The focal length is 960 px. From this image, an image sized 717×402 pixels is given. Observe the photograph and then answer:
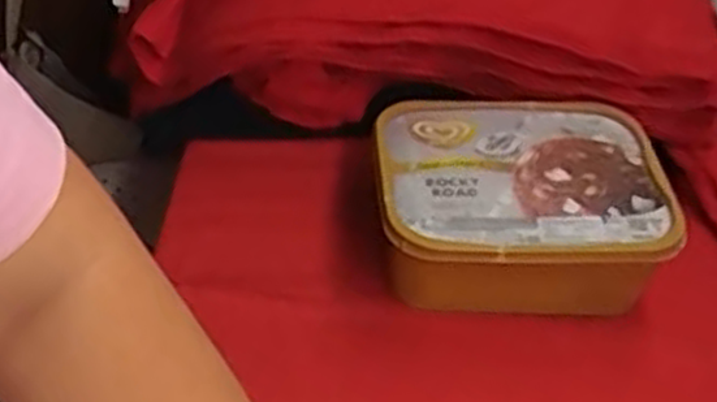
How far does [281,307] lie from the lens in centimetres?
65.8

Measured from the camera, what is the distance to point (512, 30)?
766 mm

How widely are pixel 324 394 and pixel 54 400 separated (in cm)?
28.0

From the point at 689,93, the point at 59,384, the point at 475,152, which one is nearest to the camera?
the point at 59,384

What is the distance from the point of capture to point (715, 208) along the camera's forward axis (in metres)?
0.768

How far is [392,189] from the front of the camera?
0.650m

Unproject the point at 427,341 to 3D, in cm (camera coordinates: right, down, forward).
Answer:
(4.6, 9.4, 64.7)

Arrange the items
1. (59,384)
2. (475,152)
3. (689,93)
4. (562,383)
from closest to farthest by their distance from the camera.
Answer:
(59,384) → (562,383) → (475,152) → (689,93)

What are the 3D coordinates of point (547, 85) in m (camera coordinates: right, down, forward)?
(0.146, -0.090, 0.768)

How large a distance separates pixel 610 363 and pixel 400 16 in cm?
30.7

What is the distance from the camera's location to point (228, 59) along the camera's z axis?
2.479 ft

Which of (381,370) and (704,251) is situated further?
(704,251)

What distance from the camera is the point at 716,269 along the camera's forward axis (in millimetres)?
749

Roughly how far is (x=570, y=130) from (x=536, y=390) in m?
0.218

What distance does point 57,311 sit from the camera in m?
0.338

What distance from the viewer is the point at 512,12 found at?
2.516ft

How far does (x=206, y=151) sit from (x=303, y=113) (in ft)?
0.282

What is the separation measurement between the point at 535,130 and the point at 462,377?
0.211 m

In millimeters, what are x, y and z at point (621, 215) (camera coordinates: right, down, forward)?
(178, 10, 671)

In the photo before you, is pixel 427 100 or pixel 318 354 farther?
pixel 427 100

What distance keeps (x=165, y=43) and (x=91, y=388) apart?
497 millimetres

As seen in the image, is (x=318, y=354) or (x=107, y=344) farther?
(x=318, y=354)

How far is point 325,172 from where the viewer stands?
78.7cm
